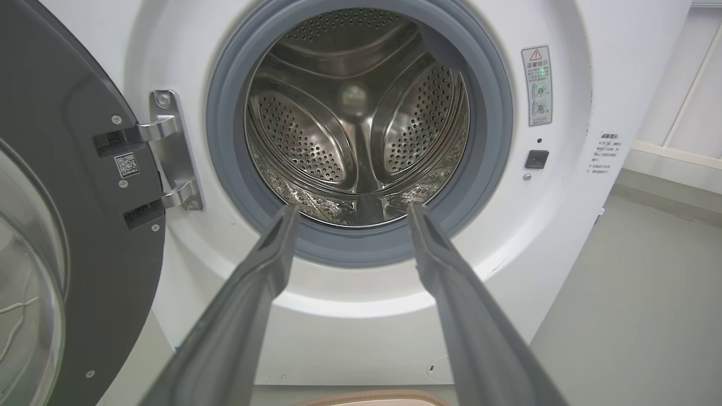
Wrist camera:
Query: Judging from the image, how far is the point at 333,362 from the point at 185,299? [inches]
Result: 10.4 inches
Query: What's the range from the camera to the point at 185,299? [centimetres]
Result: 39.8 centimetres
